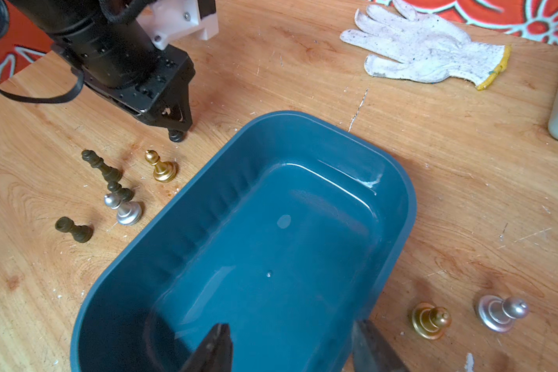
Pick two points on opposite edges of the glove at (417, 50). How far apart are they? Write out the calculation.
Real span ≈ 20.8 cm
Endpoints: (355, 24), (491, 82)
Apparent span = √((491 − 355)² + (82 − 24)²) = 148 px
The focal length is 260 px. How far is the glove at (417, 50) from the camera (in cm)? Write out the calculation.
Distance from the camera = focal length × real span ÷ apparent span = 260 × 20.8 ÷ 148 = 36.5 cm
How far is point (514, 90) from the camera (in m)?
0.326
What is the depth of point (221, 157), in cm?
24.3
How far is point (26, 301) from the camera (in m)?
0.258
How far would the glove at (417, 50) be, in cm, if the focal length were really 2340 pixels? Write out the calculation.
Distance from the camera = focal length × real span ÷ apparent span = 2340 × 20.8 ÷ 148 = 328.9 cm
